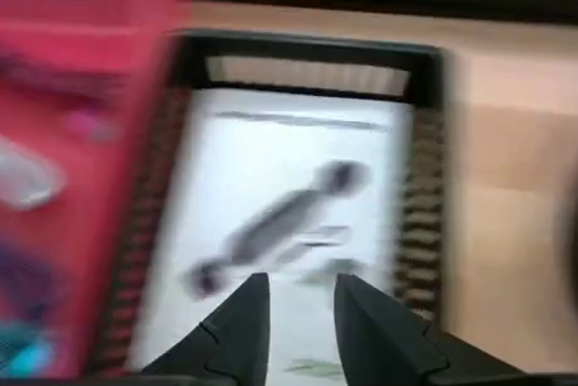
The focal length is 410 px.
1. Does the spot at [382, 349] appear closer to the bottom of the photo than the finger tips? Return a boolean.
True.
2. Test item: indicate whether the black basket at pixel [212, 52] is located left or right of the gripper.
Left, judging by the image.
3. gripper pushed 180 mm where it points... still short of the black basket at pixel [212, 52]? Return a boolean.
False
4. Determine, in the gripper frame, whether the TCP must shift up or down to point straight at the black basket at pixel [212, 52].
Shift up.
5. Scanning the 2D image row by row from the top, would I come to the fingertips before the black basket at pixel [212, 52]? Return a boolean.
False.
